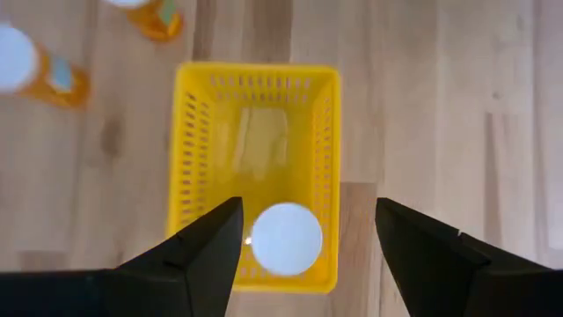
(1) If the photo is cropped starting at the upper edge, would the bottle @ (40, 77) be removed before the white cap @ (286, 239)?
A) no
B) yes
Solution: B
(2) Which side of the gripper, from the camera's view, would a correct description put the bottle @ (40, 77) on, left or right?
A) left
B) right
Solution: A
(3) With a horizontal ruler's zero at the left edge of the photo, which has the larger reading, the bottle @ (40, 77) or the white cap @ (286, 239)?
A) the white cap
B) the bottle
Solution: A
